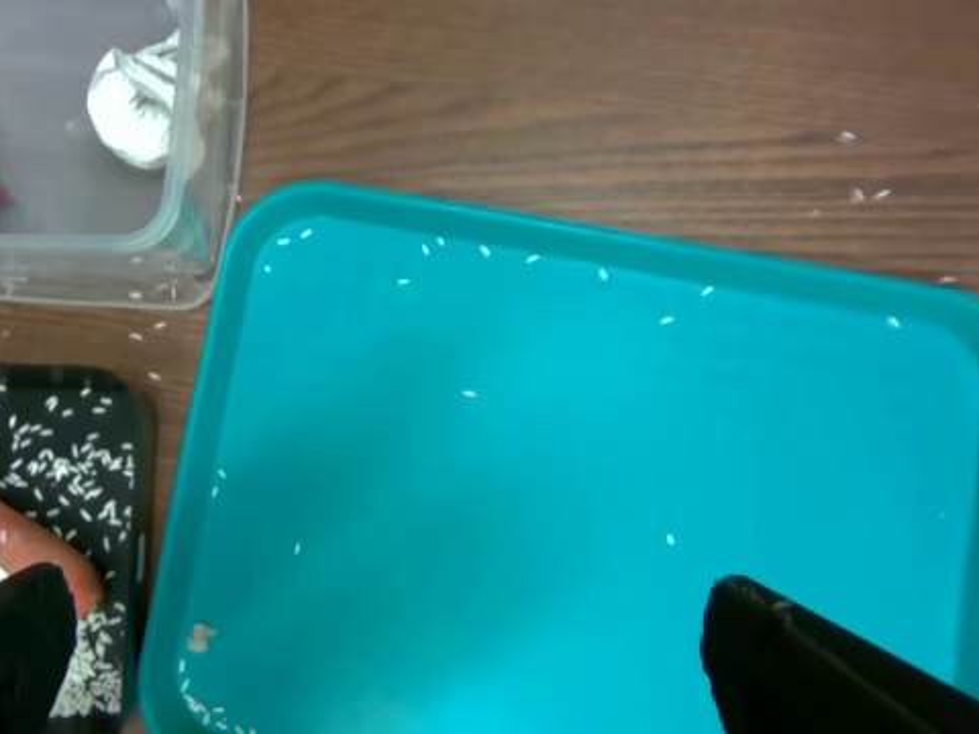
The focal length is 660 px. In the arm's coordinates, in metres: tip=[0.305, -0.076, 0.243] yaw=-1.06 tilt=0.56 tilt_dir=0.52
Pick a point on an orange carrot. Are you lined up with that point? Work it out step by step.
Orange carrot: pixel (15, 541)
Where the gripper would land: (391, 486)
Gap right in the picture: about -0.184 m
Gap up in the picture: about -0.028 m
Picture right, in the arm's axes = (cos(yaw), sin(yaw)) = (cos(-1.06), sin(-1.06)) = (0.489, -0.872)
Picture up, in the arm's axes = (-sin(yaw), cos(yaw)) = (0.872, 0.489)
Move = gap right * picture right + gap up * picture up = -0.184 * (0.489, -0.872) + (-0.028) * (0.872, 0.489) = (-0.114, 0.147) m
Goal = tip + move = (0.305, -0.076) + (-0.114, 0.147) = (0.191, 0.071) m
Length of the move = sqrt((-0.114)^2 + 0.147^2) = 0.186 m
Lined up (within 0.02 m)? 0.186 >= 0.02, so no
